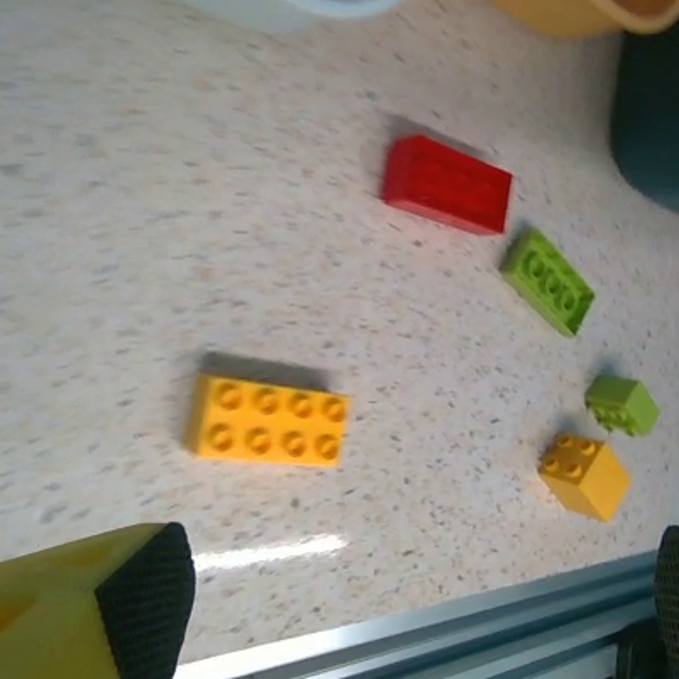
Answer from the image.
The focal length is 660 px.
If you removed whichever of the yellow lego seen at <248, 420> or the small green lego seen at <540, 275> is further left in the image, which would remain?
The small green lego.
Going straight to the yellow lego seen at <248, 420> from the small green lego seen at <540, 275>, does the wrist move toward the image's left or right side?
Left.
Pulling a blind down over this picture from the top, which disappears first: the small green lego seen at <540, 275> or the yellow lego seen at <248, 420>?
The small green lego.
